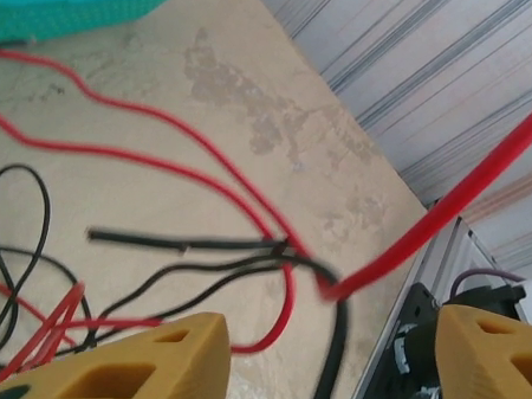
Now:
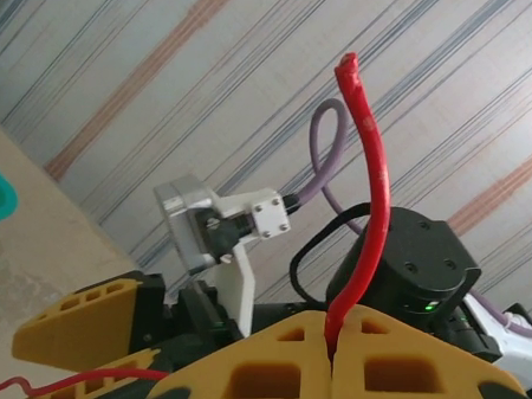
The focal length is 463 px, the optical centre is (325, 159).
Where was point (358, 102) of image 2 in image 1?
moved
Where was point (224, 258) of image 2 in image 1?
moved
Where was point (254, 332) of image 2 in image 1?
moved
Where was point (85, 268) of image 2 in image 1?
[281, 73]
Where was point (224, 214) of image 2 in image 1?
moved
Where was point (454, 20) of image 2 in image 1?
out of view
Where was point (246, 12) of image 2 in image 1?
out of view
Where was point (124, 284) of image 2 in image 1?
moved
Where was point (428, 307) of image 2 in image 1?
moved
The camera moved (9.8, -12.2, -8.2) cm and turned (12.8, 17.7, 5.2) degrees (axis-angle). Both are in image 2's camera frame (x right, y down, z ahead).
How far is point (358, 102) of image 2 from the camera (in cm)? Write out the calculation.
Same point in image 1: it moved, so can't triangulate
Depth ≈ 7.6 cm
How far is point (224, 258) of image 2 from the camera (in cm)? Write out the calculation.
Same point in image 1: it moved, so can't triangulate
Depth ≈ 22.1 cm
